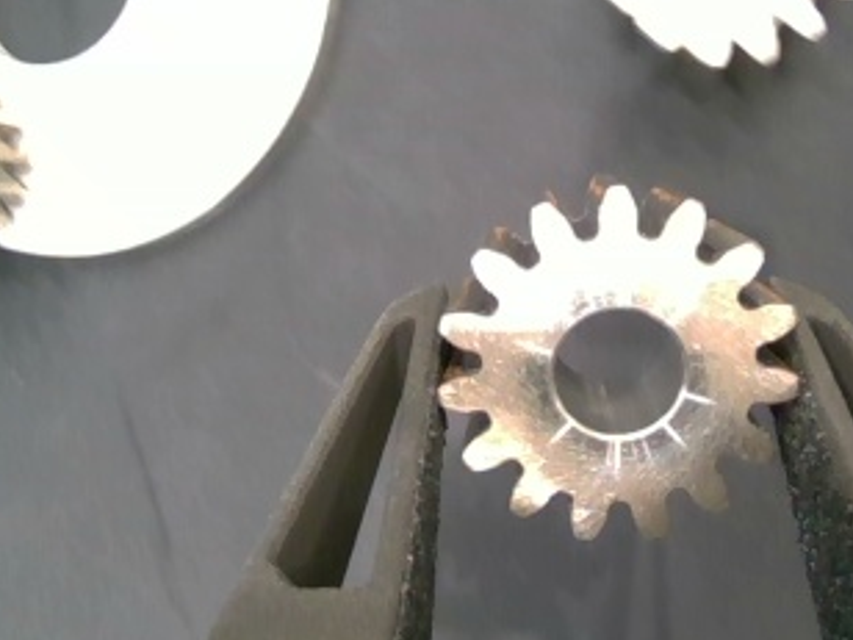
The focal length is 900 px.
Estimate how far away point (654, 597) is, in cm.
21.5
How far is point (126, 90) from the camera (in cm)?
21.3
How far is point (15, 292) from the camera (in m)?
0.23
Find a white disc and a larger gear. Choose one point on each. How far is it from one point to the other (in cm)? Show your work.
White disc: pixel (153, 117), depth: about 21.3 cm
Larger gear: pixel (632, 272), depth: about 10.2 cm
Offset in the image plane: about 11.0 cm
Depth offset = 21.3 - 10.2 = 11.1 cm
Straight-line distance = sqrt(offset in the image plane^2 + depth offset^2) = sqrt(11.0^2 + 11.1^2) = 15.6 cm
